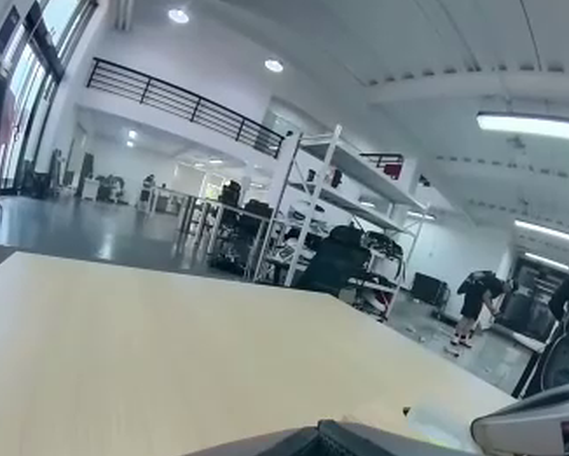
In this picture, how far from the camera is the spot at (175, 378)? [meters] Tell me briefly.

Roughly 0.27 m from the viewpoint.

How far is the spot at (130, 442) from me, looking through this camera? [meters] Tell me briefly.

It's about 0.16 m away.

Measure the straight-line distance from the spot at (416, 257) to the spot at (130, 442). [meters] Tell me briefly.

Looks like 5.93 m.

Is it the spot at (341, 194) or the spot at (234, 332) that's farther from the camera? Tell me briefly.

The spot at (341, 194) is further away.

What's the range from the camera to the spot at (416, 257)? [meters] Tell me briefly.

About 5.28 m.

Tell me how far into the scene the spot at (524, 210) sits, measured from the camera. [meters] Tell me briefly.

Estimated at 3.94 m.

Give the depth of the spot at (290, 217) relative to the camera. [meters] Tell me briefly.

It's 2.69 m away.

